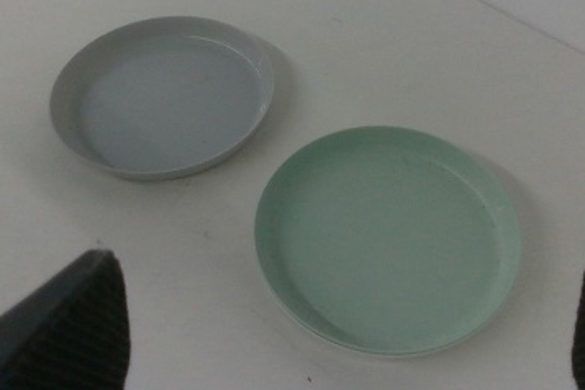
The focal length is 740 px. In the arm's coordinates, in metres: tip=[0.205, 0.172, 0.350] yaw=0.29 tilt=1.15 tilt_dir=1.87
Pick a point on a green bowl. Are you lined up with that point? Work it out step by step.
Green bowl: at (389, 240)
Where the gripper would land if lowered vertically: below the image
Offset right in the image ≈ 0.041 m
Offset up in the image ≈ 0.255 m
Image right, in the arm's axes = (cos(yaw), sin(yaw)) = (cos(0.29), sin(0.29)) = (0.958, 0.286)
Image up, in the arm's axes = (-sin(yaw), cos(yaw)) = (-0.286, 0.958)
Move = offset right · image right + offset up · image up = 0.041 · (0.958, 0.286) + 0.255 · (-0.286, 0.958) = (-0.034, 0.256) m
Goal = tip + move = (0.205, 0.172) + (-0.034, 0.256) = (0.171, 0.428) m
Distance to move = √((-0.034)² + 0.256²) = 0.258 m
Lined up (within 0.02 m)? 0.258 ≥ 0.02, so no
